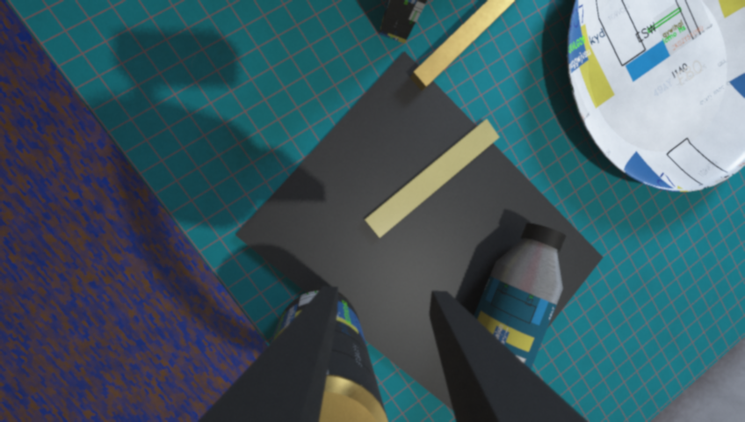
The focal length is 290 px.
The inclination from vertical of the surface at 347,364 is 0 degrees.
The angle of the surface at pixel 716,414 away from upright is 0 degrees.
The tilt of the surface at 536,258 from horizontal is 43 degrees.
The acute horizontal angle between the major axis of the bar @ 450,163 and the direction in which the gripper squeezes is 41 degrees.
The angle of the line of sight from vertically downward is 10 degrees.
